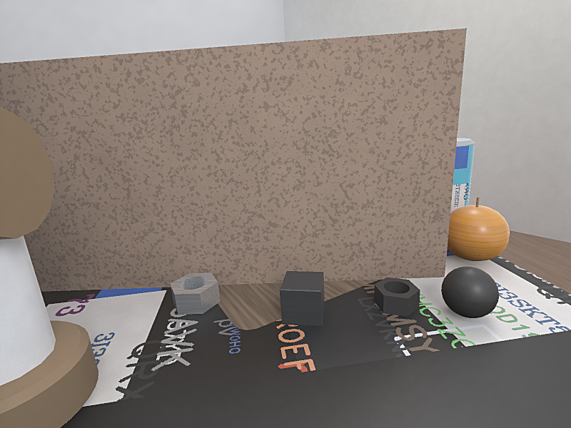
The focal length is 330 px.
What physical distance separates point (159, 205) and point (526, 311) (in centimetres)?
33.0

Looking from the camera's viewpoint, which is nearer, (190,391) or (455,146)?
(190,391)

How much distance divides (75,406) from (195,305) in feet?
0.358

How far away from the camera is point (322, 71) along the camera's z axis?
0.899 ft

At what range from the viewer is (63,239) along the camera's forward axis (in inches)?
12.90

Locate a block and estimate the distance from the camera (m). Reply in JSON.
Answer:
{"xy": [302, 298], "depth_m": 0.255}

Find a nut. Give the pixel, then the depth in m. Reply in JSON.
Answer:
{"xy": [395, 300], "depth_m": 0.266}

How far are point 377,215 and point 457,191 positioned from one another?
0.451 feet

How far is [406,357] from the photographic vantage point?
224 millimetres

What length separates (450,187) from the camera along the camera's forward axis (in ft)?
0.978

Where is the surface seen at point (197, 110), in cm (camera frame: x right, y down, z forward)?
(-7.7, -9.1, 28.7)

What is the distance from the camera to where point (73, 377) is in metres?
0.189

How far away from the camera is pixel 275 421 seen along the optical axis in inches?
7.17

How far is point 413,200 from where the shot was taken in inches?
11.92

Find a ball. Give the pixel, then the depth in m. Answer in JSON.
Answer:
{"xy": [470, 292], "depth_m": 0.243}

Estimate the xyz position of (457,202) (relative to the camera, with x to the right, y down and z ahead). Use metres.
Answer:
(0.202, -0.014, 0.386)

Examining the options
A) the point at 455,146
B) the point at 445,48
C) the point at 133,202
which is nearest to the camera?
the point at 445,48

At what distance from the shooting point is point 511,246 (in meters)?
2.383

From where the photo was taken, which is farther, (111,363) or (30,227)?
(111,363)

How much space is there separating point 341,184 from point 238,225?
105 mm
